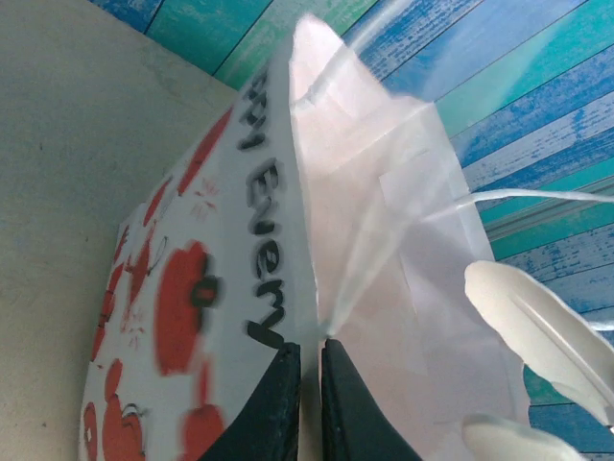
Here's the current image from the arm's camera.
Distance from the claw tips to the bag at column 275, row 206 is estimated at 5.0 centimeters.
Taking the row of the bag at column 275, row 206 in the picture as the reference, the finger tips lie below it.
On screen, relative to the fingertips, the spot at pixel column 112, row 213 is higher.
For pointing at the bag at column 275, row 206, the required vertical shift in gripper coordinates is up.
